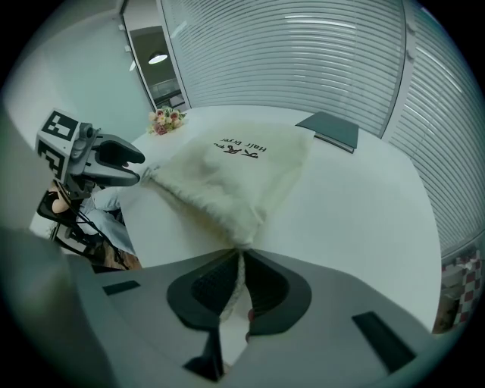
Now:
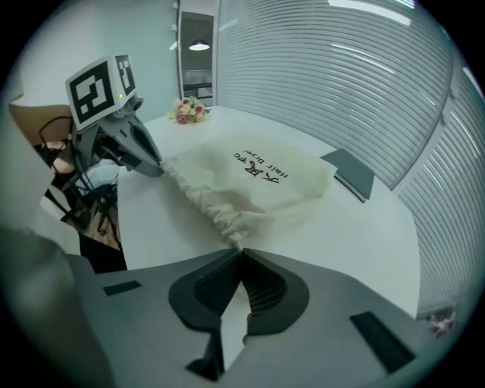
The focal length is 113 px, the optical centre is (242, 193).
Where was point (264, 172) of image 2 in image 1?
[242, 150]
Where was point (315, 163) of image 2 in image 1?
[293, 131]
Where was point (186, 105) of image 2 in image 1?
[161, 116]
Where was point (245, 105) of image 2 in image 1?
[218, 99]
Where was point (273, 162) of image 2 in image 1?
[250, 141]
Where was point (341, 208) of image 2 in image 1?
[328, 163]
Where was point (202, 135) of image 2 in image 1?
[183, 137]
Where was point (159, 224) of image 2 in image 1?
[161, 221]
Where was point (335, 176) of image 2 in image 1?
[316, 136]
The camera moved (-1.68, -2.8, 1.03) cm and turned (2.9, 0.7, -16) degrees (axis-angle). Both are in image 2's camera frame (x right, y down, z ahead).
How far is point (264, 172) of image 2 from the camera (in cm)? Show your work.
Match in image 1: (242, 150)
Lens distortion: small
Corrected for the turn = (242, 150) rotated by (-2.9, -0.7, 16) degrees = (252, 158)
Shift in y = 158 - 172 = -14 px
Pixels from centre = 158 - 193 = -35 px
Depth = (focal length * move down - pixels from centre * move ahead) / shift = (113 * (-2.8) - (-35) * 1.03) / (-14) = (-316.4 - (-36.05)) / (-14) = -280.35 / (-14) = 20.0 cm
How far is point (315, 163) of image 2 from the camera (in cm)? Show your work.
Match in image 1: (293, 131)
Lens distortion: too large to triangulate
Estimated depth ~ 21.5 cm
